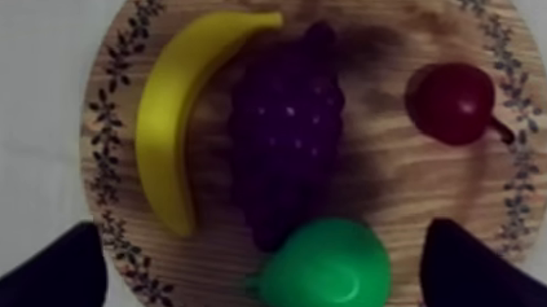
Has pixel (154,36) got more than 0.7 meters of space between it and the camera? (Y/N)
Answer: N
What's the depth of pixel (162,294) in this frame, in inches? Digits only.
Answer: 12.4
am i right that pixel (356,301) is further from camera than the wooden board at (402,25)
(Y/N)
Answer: N
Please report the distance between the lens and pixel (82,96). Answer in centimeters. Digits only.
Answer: 33.3
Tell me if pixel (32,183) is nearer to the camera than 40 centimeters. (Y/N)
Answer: Y
